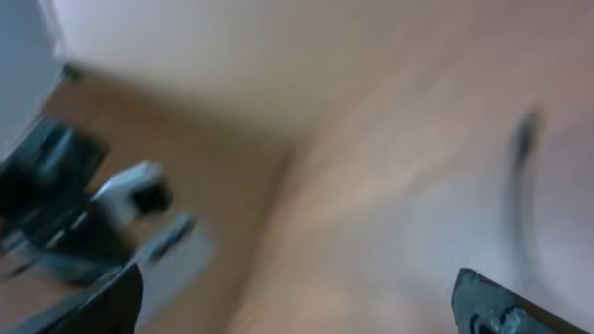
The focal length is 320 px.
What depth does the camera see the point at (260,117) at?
107.0 cm.

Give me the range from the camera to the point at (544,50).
27.1 cm.

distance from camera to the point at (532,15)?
30.0 cm.

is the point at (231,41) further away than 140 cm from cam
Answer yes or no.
No.

